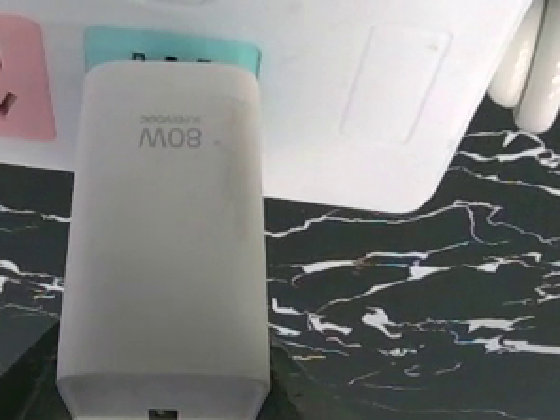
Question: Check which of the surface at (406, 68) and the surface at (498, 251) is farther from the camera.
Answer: surface at (498, 251)

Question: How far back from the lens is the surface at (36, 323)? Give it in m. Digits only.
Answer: 0.289

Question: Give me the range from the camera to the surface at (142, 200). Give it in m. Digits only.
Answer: 0.120

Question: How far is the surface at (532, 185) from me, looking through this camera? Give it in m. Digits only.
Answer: 0.211

